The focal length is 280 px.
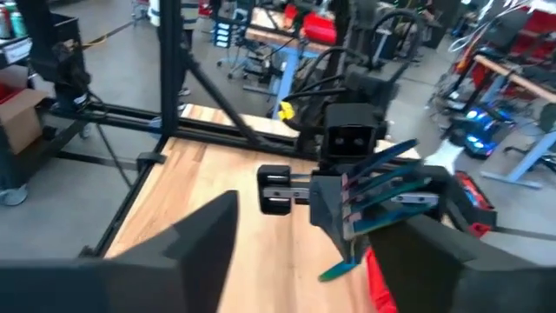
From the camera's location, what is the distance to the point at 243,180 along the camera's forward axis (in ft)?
2.114

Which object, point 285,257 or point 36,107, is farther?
point 36,107

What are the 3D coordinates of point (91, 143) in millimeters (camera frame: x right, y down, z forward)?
(-1313, -81, 1988)

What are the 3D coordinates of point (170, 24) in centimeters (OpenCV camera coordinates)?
(-21.0, -25.7, 55.7)

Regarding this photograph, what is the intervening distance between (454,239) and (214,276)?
0.196ft

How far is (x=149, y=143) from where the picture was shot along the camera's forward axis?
67.7 cm

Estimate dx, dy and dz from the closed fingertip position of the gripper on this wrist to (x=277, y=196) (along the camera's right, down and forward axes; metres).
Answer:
(-0.010, 0.027, 0.198)

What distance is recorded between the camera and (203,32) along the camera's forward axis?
4005 millimetres

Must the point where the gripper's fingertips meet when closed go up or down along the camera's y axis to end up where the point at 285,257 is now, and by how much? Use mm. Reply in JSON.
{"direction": "down", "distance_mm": 167}

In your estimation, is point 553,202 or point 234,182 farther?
point 553,202

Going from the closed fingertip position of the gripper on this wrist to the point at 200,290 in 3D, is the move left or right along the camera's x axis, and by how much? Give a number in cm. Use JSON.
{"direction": "left", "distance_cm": 2.7}

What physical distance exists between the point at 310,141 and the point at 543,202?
3.259 m

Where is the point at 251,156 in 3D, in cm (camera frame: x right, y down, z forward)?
(-6.4, 0.4, 72.3)

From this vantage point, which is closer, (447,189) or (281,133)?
(447,189)

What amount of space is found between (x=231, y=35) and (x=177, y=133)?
155.5 cm

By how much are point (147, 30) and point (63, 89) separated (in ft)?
13.167

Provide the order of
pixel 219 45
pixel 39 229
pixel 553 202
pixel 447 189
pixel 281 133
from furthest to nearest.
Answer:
1. pixel 553 202
2. pixel 219 45
3. pixel 39 229
4. pixel 281 133
5. pixel 447 189

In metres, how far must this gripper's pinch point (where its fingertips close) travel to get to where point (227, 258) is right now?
0.039

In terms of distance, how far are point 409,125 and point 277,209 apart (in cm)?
350.0

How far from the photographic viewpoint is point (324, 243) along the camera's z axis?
0.550 metres

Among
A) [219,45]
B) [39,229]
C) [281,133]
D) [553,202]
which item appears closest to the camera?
[281,133]

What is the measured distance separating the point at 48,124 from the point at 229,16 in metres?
1.367

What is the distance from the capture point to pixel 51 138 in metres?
1.660

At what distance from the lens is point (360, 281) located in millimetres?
502

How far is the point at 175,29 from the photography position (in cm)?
56.5

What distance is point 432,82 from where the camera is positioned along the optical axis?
4.992 meters

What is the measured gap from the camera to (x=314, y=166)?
749mm
